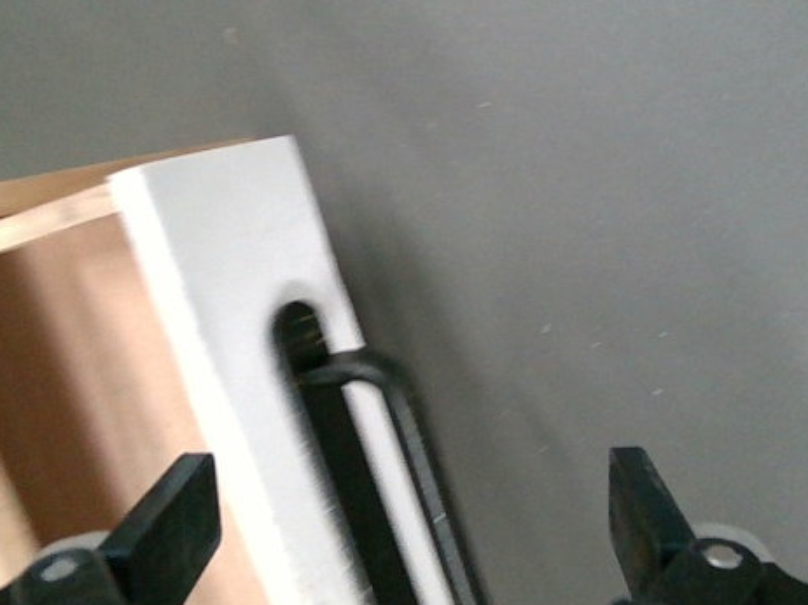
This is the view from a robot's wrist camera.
Find how much the black bar handle located at 436,504 is above or below the end effector axis, per the wrist camera. Reply in plain English.
In the tool frame, the up-or-down offset from the tool line to the black bar handle located at 436,504 is 1.1 inches down.
What distance along the pointing axis separates the jaws from the black bar handle located at 436,504? Reply in plain English.
For the fingertips to be even with the black bar handle located at 436,504, the arm must advance 1.9 inches.
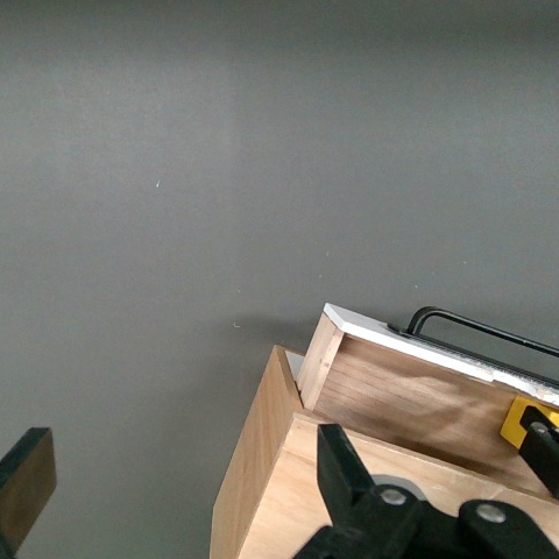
What distance along the pointing axis separates the jaws from the block located at 511,429? Reply in plain English.
For the fingertips to be even with the block located at 511,429, the arm must advance 11.1 inches.
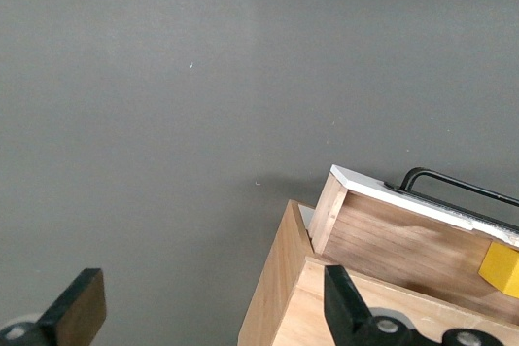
What distance along the pointing axis separates the jaws from the block located at 512,273? Reply in plain English.
For the fingertips to be even with the block located at 512,273, the arm must advance 10.0 inches.
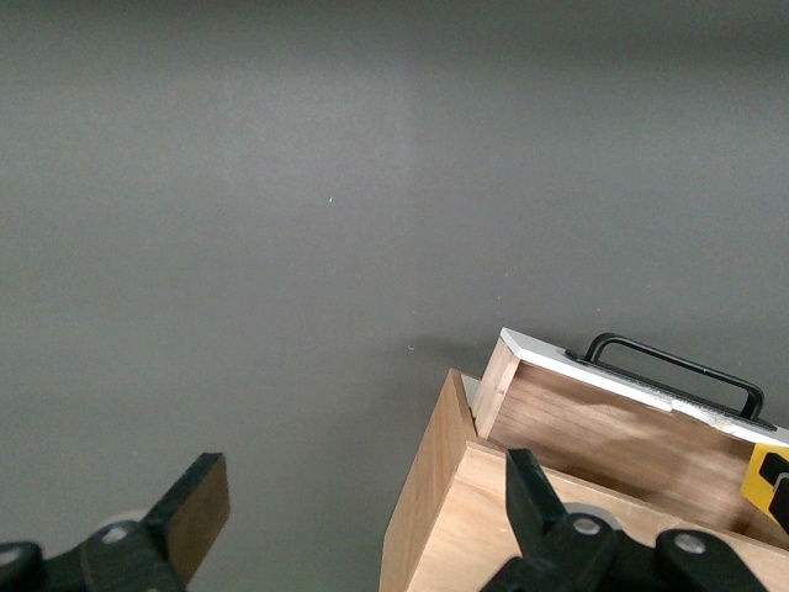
What distance along the pointing axis separates the jaws from the drawer located at 617,426? Reply in plain English.
For the fingertips to be even with the drawer located at 617,426, the arm must advance 12.0 inches.
